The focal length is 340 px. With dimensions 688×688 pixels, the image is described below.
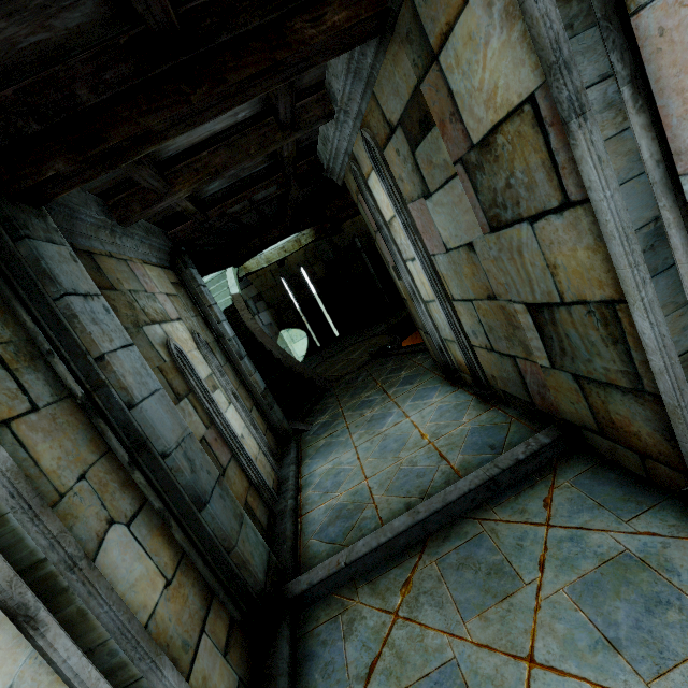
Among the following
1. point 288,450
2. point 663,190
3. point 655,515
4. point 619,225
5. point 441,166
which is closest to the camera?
point 663,190

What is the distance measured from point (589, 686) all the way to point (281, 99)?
190 inches

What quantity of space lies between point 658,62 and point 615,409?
2.10 meters

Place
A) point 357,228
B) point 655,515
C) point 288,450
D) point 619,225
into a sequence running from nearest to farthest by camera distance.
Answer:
point 619,225, point 655,515, point 288,450, point 357,228

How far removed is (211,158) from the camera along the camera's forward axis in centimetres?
400

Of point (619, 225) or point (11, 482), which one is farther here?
point (619, 225)

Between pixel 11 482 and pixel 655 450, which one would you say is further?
pixel 655 450

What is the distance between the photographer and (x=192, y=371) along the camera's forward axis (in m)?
4.23

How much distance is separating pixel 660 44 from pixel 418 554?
3.39 m

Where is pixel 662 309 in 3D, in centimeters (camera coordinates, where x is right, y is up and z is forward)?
(166, 18, 180)

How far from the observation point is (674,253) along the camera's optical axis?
5.08ft

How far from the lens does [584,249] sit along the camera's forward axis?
6.72ft

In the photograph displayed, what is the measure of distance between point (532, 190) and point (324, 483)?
414 cm

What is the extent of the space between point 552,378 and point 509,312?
697 mm

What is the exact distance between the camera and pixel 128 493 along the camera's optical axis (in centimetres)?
227

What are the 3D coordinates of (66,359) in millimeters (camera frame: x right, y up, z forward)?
(-1871, -105, 2316)

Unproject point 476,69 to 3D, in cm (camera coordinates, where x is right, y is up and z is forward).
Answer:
(81, 168, 211)

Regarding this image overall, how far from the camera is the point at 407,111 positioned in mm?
3029

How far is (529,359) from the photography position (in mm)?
3258

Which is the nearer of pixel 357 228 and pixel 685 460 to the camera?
pixel 685 460

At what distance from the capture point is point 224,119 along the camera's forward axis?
144 inches

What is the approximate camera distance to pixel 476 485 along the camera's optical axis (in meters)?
3.12

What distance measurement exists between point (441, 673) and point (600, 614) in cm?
99
